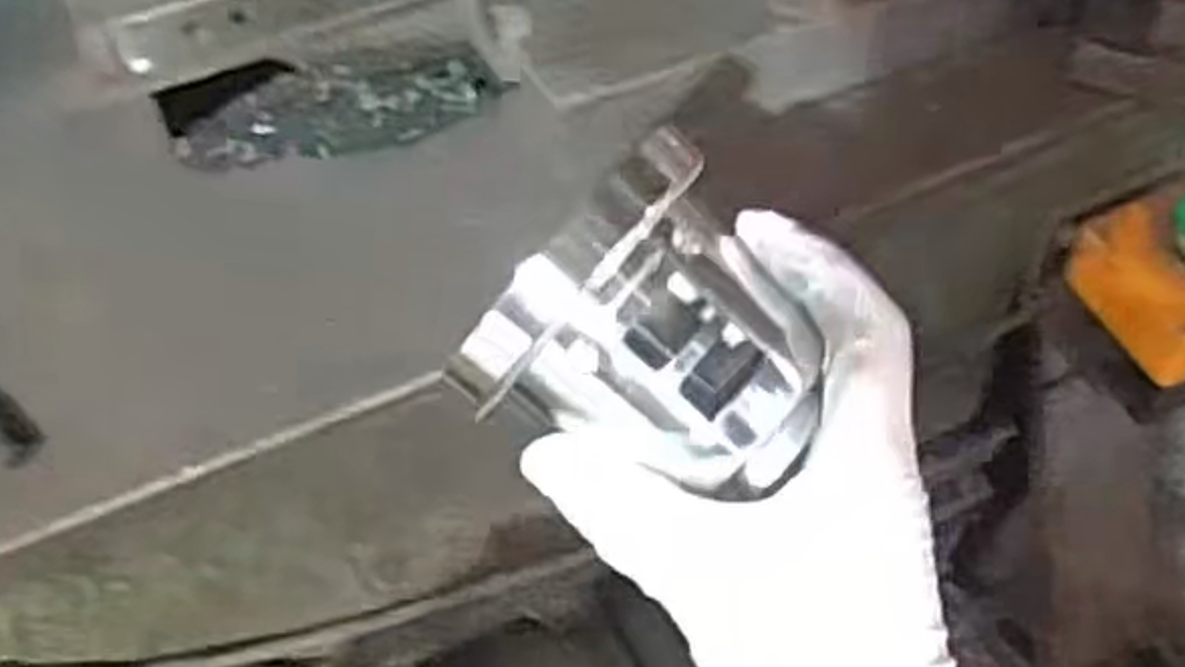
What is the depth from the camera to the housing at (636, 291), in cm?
35.6
